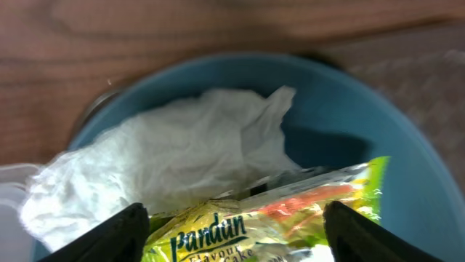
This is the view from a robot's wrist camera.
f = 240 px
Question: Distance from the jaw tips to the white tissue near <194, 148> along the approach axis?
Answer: About 0.032 metres, forward only.

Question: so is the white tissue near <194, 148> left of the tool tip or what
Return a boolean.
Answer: true

